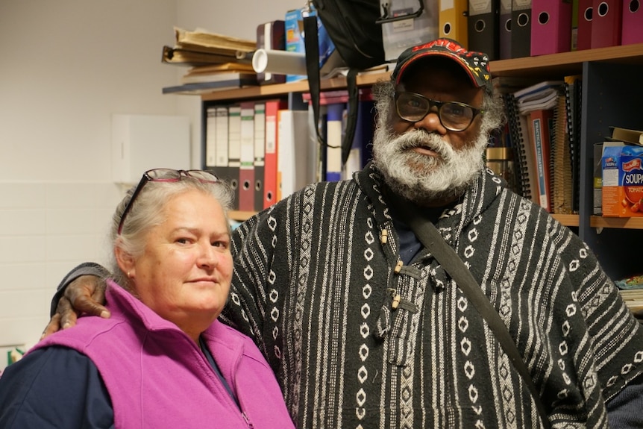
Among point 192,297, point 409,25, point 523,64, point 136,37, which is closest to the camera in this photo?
point 192,297

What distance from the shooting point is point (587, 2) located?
2004mm

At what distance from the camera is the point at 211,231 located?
1.48m

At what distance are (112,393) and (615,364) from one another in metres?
1.05

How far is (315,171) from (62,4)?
1.81m

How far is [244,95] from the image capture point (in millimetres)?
3076

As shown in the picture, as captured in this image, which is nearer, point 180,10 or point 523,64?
point 523,64

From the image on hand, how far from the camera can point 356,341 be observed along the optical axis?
1.59 metres

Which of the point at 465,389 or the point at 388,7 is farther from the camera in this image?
the point at 388,7

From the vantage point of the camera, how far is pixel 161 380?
134 cm

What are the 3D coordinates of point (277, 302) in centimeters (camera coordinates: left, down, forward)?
(10, 20, 174)

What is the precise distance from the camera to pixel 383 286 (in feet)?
5.34

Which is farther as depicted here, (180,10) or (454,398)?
(180,10)

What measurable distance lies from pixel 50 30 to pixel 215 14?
2.71ft

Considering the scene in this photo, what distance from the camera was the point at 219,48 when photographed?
3.05 metres

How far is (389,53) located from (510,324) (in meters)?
1.20

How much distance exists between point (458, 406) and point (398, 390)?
12cm

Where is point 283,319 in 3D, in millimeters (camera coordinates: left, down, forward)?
(85, 237, 1722)

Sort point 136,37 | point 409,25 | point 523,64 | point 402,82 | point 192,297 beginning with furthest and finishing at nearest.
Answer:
point 136,37 > point 409,25 > point 523,64 > point 402,82 > point 192,297

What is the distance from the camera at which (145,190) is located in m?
1.48

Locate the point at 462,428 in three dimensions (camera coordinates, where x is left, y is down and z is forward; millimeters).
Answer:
(-277, 422, 1505)

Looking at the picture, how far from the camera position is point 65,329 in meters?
1.33

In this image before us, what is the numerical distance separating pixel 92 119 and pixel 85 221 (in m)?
0.53
